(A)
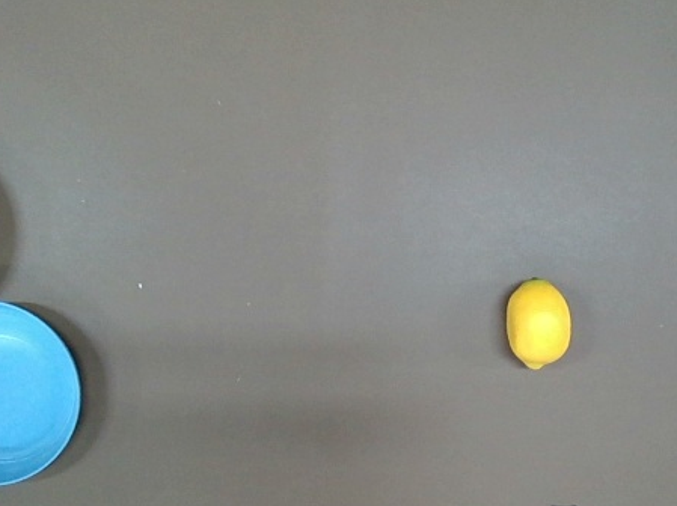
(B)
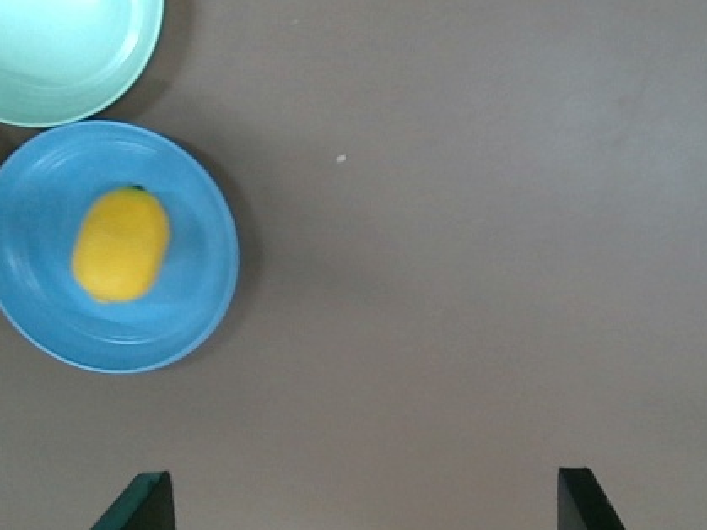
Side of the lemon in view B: left.
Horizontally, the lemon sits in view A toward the right.
